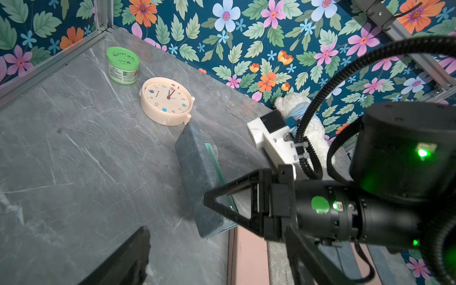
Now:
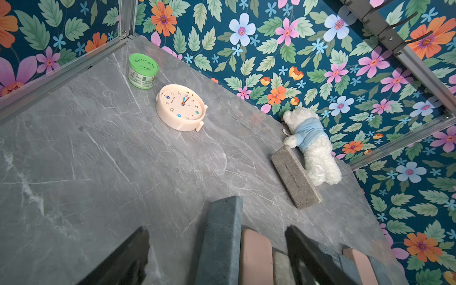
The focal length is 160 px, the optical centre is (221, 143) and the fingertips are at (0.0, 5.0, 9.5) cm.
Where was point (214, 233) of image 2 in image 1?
[206, 227]
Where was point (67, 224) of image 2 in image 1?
[50, 231]
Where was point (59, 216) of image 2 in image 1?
[40, 224]
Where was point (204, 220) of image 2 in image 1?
[195, 213]
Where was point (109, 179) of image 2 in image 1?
[93, 182]
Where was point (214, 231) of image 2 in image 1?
[205, 224]
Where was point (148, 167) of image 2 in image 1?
[134, 165]
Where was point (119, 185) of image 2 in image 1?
[104, 186]
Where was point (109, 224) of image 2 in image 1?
[96, 226]
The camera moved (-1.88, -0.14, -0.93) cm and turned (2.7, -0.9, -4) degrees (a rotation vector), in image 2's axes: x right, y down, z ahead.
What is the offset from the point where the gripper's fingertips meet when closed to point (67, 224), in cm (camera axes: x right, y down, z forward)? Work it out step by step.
In image 1: (50, 231)
Lens distortion: small
With the camera's turn undone = (50, 231) rotated by (-2.7, 0.9, 4) degrees = (45, 227)
Disparity in x = 45 - 67 = -22 px
Pixels from centre = 45 - 221 = -176 px
Depth = (focal length * move right - pixels from centre * move ahead) / disparity = (160 * (-1.88) - (-176) * (-0.93)) / (-22) = (-300.8 - 163.68) / (-22) = -464.48 / (-22) = 21.1 cm
Right of the camera ≈ -20.3 cm
Down from the camera ≈ 10.1 cm
Offset = (right, down, depth) - fingertips = (-20.3, 10.1, 21.1) - (0.0, 5.0, 9.5) = (-20.3, 5.1, 11.6) cm
Would closing now pinch that exact spot? no
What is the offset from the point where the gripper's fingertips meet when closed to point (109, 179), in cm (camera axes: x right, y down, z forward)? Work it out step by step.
In image 1: (93, 182)
Lens distortion: small
With the camera's turn undone = (93, 182) rotated by (-2.7, 0.9, 4) degrees = (93, 181)
Disparity in x = 93 - 109 = -16 px
Pixels from centre = 93 - 221 = -128 px
Depth = (focal length * move right - pixels from centre * move ahead) / disparity = (160 * (-1.88) - (-128) * (-0.93)) / (-16) = (-300.8 - 119.04) / (-16) = -419.84 / (-16) = 26.2 cm
Right of the camera ≈ -18.3 cm
Down from the camera ≈ 5.6 cm
Offset = (right, down, depth) - fingertips = (-18.3, 5.6, 26.2) - (0.0, 5.0, 9.5) = (-18.3, 0.6, 16.7) cm
Would closing now pinch that exact spot? no
